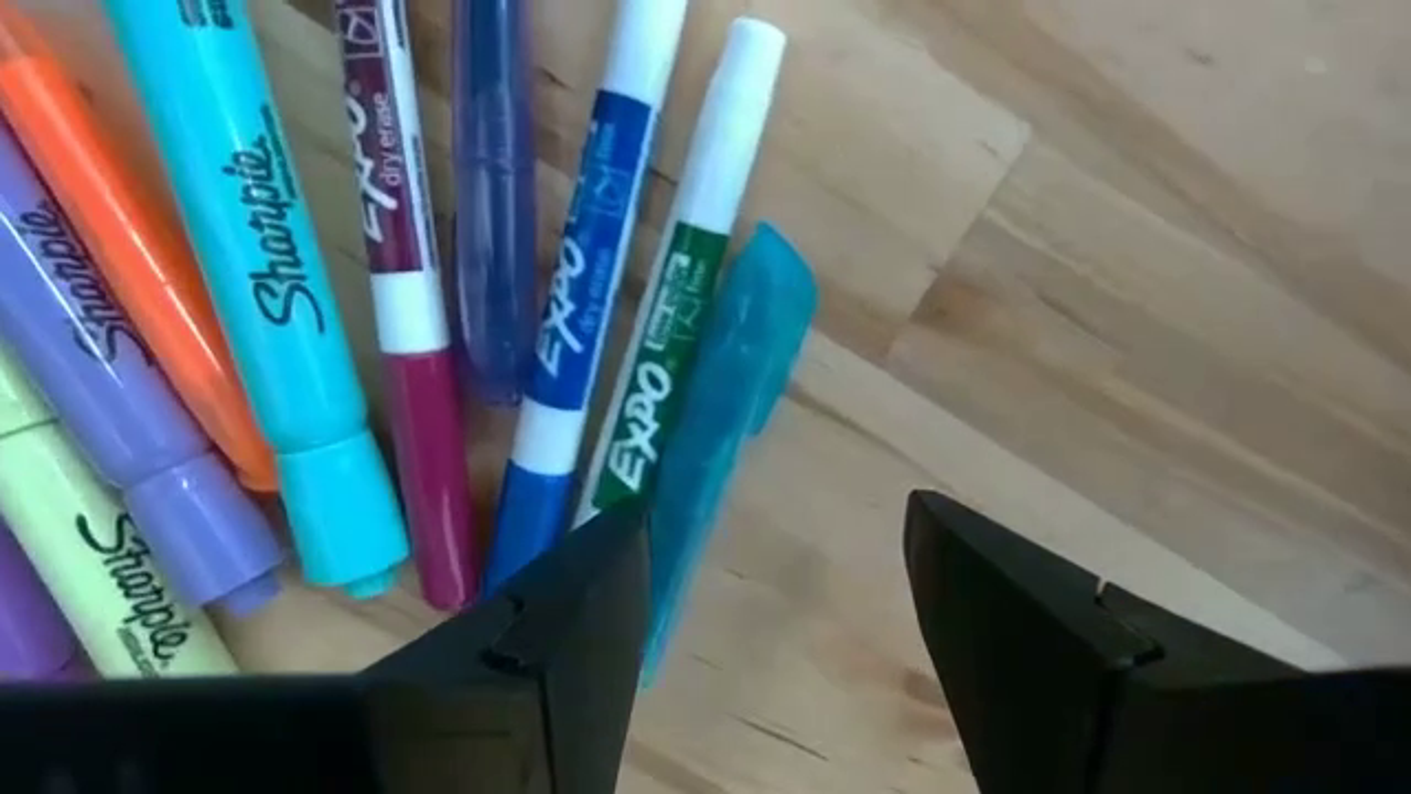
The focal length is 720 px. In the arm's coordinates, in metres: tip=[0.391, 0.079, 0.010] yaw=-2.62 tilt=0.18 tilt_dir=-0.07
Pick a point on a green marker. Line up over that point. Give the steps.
Green marker: at (649, 389)
Where the gripper would land: (793, 477)
Error right in the image ≈ -0.024 m
Error up in the image ≈ 0.017 m
Image right, in the arm's axes = (cos(yaw), sin(yaw)) = (cos(-2.62), sin(-2.62)) = (-0.867, -0.498)
Image up, in the arm's axes = (-sin(yaw), cos(yaw)) = (0.498, -0.867)
Move = error right * image right + error up * image up = -0.024 * (-0.867, -0.498) + 0.017 * (0.498, -0.867) = (0.029, -0.003) m
Target = tip + move = (0.391, 0.079) + (0.029, -0.003) = (0.420, 0.076) m
Distance to move = sqrt(0.029^2 + (-0.003)^2) = 0.029 m
Lined up already (within 0.02 m)? 0.029 >= 0.02, so no
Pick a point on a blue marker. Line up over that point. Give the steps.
Blue marker: at (536, 492)
Where the gripper would land: (793, 477)
Error right in the image ≈ -0.042 m
Error up in the image ≈ -0.001 m
Image right, in the arm's axes = (cos(yaw), sin(yaw)) = (cos(-2.62), sin(-2.62)) = (-0.867, -0.498)
Image up, in the arm's axes = (-sin(yaw), cos(yaw)) = (0.498, -0.867)
Move = error right * image right + error up * image up = -0.042 * (-0.867, -0.498) + (-0.001) * (0.498, -0.867) = (0.036, 0.022) m
Target = tip + move = (0.391, 0.079) + (0.036, 0.022) = (0.427, 0.101) m
Distance to move = sqrt(0.036^2 + 0.022^2) = 0.042 m
Lined up already (within 0.02 m)? 0.042 >= 0.02, so no
